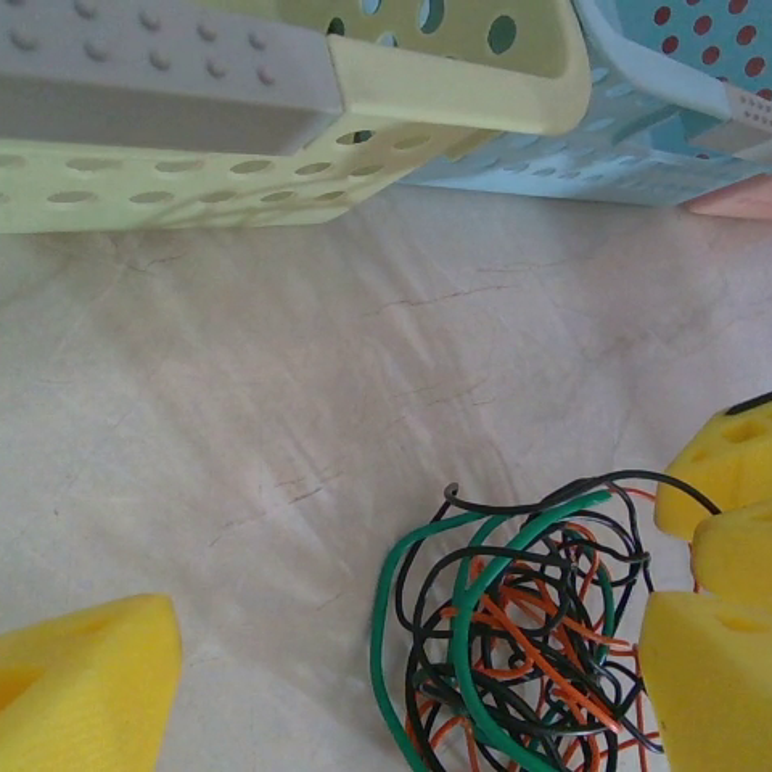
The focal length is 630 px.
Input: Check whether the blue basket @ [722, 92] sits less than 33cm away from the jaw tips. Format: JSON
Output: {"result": true}
